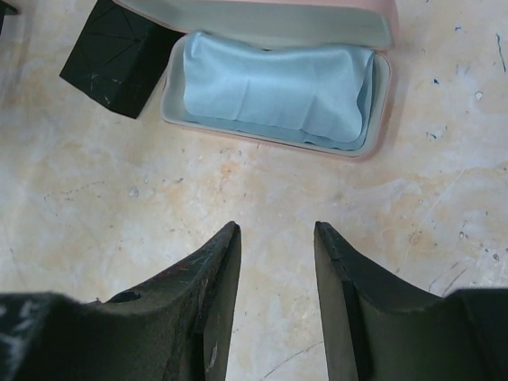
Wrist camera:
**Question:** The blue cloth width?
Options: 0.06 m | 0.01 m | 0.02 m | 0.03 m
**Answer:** 0.06 m

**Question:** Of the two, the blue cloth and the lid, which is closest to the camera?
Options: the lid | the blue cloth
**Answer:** the lid

